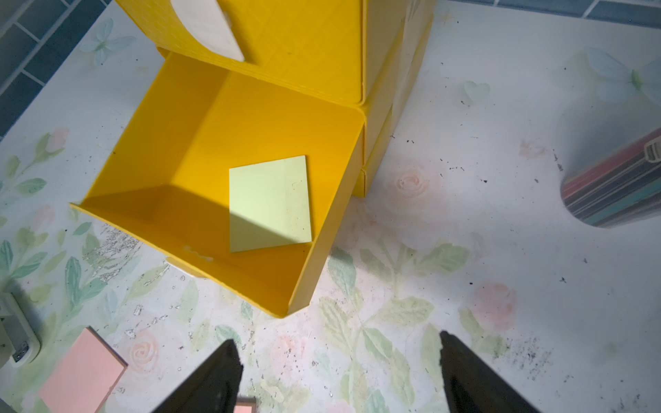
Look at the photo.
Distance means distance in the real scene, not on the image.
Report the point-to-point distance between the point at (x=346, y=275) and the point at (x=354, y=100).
18.2cm
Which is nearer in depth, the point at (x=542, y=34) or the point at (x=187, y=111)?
the point at (x=187, y=111)
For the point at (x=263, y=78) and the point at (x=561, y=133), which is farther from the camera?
the point at (x=561, y=133)
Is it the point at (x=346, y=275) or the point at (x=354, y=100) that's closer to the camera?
the point at (x=354, y=100)
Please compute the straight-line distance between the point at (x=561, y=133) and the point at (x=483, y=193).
12.5cm
